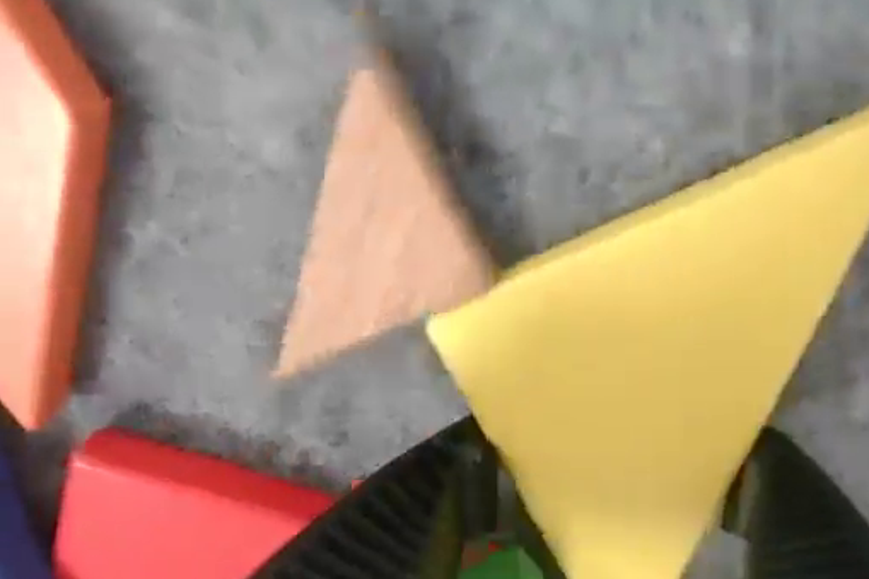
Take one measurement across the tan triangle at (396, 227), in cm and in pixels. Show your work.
Actual size ≈ 2.3 cm
Edges: (316, 207), (486, 250)
Apparent size = √((486 - 316)² + (250 - 207)²) = 175 px
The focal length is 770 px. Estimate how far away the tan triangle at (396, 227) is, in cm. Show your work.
Distance from the camera = focal length · actual size / apparent size = 770 · 2.3 / 175 = 10.1 cm
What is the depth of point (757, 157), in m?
0.101
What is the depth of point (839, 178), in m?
0.096
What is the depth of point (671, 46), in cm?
9.7
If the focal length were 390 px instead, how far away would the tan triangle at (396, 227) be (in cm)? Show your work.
Distance from the camera = focal length · actual size / apparent size = 390 · 2.3 / 175 = 5.1 cm
